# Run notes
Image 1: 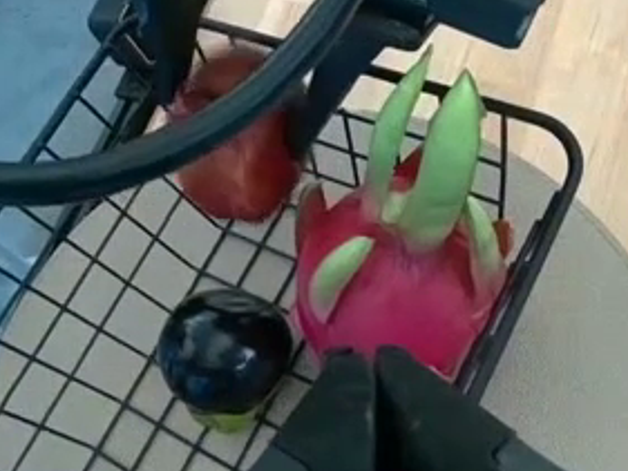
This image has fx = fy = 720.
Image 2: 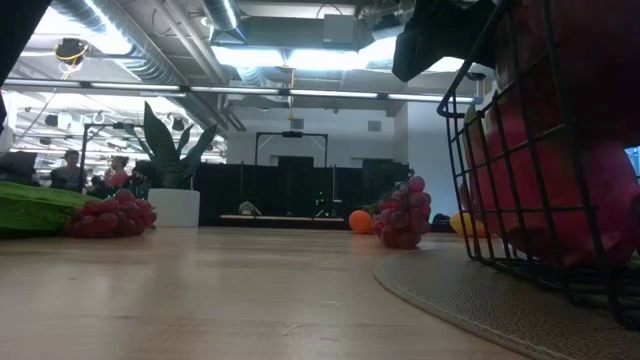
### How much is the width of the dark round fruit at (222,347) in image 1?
Width-wise, the dark round fruit at (222,347) in image 1 comes in at 0.060 metres.

